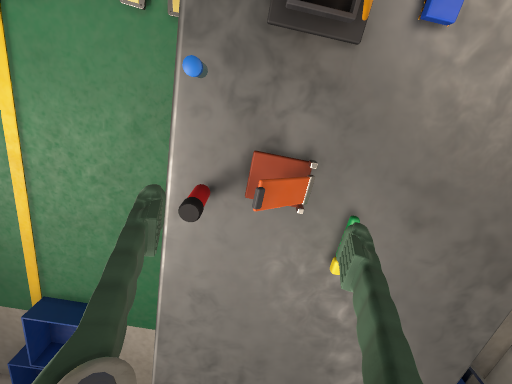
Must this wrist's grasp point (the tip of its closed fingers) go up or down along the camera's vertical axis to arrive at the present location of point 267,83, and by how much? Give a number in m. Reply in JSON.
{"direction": "up", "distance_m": 0.218}

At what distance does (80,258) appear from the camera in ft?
5.114

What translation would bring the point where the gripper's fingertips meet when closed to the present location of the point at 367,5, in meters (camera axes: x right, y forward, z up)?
(0.143, 0.139, 0.261)

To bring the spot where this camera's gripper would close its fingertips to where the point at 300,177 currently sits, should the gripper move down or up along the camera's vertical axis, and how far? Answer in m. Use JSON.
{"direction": "up", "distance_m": 0.049}

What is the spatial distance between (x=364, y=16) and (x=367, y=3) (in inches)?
1.71

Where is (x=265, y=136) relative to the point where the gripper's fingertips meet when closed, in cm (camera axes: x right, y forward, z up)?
(1.9, 30.0, 13.0)

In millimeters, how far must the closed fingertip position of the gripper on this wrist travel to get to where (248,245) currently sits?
401

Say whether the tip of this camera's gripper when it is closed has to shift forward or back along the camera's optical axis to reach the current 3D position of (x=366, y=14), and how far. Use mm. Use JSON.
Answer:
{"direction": "forward", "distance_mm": 166}

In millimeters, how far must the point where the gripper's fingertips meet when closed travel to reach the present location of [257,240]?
393

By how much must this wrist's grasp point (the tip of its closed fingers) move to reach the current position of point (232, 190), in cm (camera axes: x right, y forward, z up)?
(-4.9, 34.0, 2.6)

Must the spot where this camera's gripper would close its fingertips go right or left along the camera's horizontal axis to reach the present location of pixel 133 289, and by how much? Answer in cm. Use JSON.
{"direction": "left", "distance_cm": 5.0}

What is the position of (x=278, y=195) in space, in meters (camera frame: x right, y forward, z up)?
(0.039, 0.423, -0.006)

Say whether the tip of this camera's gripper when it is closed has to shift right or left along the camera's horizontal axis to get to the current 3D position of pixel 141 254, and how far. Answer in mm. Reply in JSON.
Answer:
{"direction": "left", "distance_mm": 54}

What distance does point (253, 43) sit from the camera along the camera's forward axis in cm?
42.0

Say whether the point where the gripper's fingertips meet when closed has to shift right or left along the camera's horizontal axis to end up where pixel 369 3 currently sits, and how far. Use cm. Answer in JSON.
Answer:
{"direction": "right", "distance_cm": 14.4}

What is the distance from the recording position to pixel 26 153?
1322 mm

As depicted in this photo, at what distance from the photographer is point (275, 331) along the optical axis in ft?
2.157

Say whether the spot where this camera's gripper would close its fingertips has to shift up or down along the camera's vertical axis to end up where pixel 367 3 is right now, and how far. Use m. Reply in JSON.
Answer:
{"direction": "up", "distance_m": 0.259}
